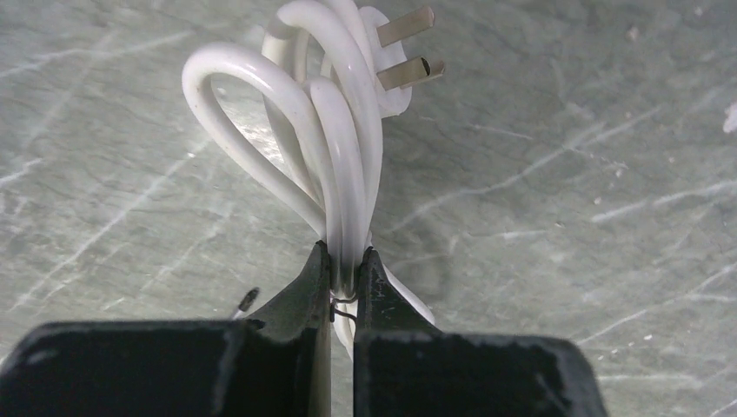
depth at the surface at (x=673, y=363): 23.8 cm
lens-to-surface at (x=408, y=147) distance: 17.1 cm
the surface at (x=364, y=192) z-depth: 12.1 cm
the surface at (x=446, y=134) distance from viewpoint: 16.8 cm
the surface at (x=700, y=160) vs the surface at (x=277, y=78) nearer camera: the surface at (x=277, y=78)
